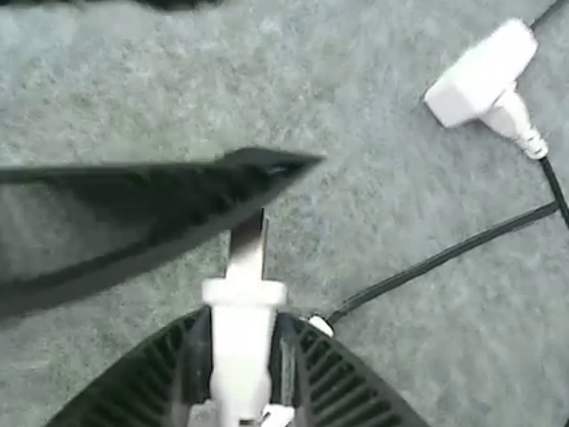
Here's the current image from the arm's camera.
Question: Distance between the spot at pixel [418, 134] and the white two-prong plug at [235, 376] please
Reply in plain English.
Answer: Straight-line distance, the spot at pixel [418, 134] to the white two-prong plug at [235, 376]: 20.2 cm.

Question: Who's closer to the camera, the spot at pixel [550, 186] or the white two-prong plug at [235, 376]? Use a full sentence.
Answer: In this photo, of the spot at pixel [550, 186] and the white two-prong plug at [235, 376], the one closer to the camera is the white two-prong plug at [235, 376].

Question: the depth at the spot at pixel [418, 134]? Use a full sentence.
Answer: The depth of the spot at pixel [418, 134] is 28.5 cm.

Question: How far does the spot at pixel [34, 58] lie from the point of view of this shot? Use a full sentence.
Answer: In camera coordinates, the spot at pixel [34, 58] has a depth of 24.6 cm.

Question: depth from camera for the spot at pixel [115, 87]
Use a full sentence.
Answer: The distance from the camera to the spot at pixel [115, 87] is 25.3 cm.

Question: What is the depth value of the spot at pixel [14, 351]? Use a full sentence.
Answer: Measured from the camera, the spot at pixel [14, 351] is 23.1 cm away.

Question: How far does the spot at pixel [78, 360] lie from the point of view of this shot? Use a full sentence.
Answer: In camera coordinates, the spot at pixel [78, 360] has a depth of 23.7 cm.

